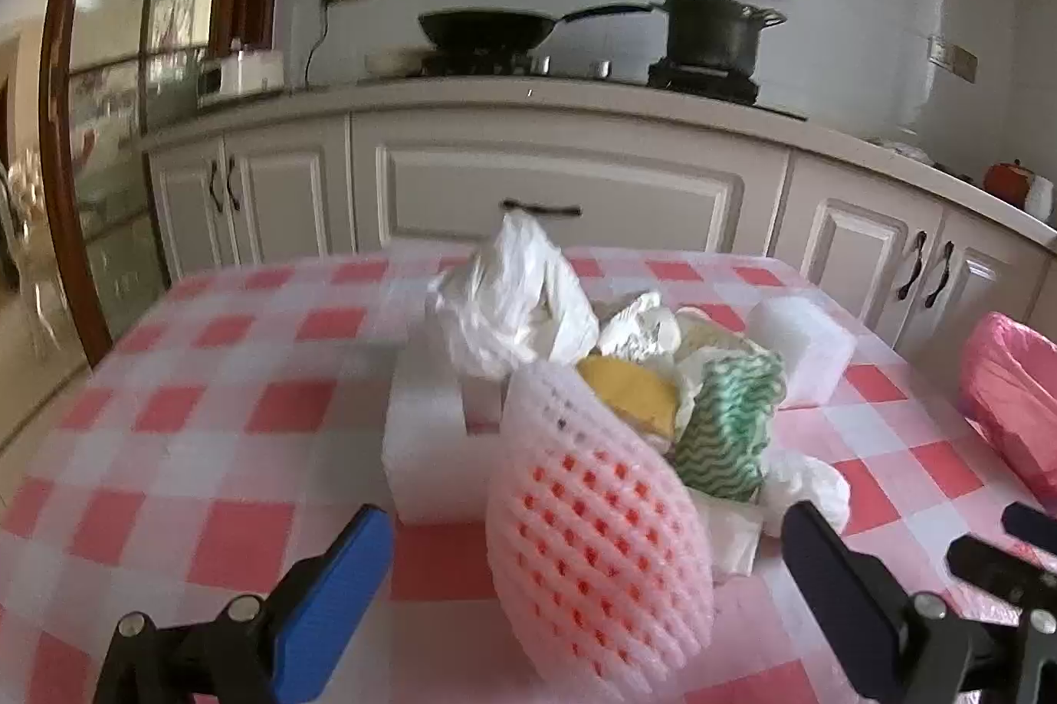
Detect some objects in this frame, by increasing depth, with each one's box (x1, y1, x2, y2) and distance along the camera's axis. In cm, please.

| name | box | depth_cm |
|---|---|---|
| white foam fruit net | [486, 362, 714, 694] | 12.7 |
| white foam block | [382, 325, 501, 524] | 18.8 |
| white plastic bag | [428, 211, 599, 381] | 19.6 |
| white plastic bag | [759, 448, 850, 539] | 20.5 |
| white foam block | [747, 296, 856, 407] | 28.7 |
| black frying pan | [419, 4, 655, 54] | 72.3 |

